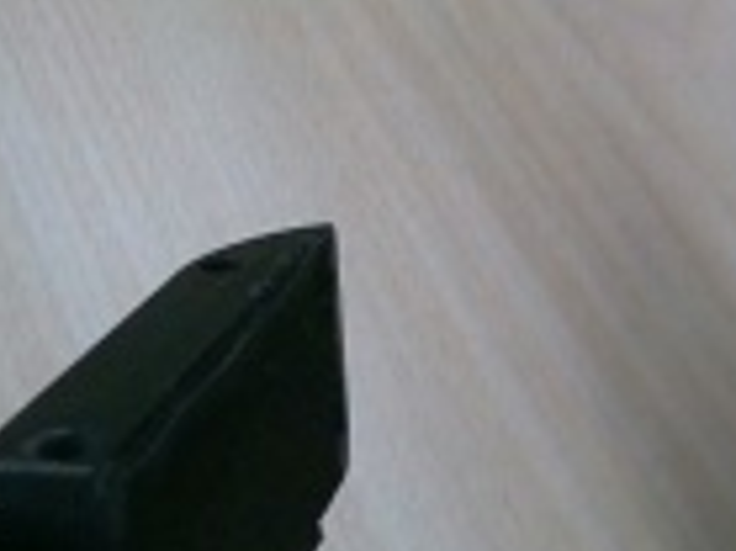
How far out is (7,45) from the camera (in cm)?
19.1

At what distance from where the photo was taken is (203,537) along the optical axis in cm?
7.6

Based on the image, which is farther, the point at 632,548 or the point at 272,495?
the point at 632,548

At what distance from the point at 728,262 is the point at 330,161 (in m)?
0.059

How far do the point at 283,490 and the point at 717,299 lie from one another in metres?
0.083

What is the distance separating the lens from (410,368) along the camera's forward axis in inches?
6.36

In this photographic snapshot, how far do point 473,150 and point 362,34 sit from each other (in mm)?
25

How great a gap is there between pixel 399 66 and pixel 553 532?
6.9cm

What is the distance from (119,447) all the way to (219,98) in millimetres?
115

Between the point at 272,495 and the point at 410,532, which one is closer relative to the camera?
the point at 272,495

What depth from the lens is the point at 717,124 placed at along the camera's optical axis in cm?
15.3

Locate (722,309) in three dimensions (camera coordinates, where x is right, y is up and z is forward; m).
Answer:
(0.047, -0.005, 0.148)

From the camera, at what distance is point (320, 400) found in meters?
0.090

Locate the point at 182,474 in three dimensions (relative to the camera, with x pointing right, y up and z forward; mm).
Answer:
(-10, -11, 73)

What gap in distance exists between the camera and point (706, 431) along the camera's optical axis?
0.481ft

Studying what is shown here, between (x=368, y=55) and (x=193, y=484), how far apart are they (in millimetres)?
108

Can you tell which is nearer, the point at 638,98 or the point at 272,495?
the point at 272,495

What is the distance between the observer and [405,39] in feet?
0.558

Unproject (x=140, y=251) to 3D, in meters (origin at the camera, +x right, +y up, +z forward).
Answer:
(-0.031, 0.004, 0.178)

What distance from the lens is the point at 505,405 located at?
0.513 ft

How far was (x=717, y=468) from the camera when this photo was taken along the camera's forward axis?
0.145m
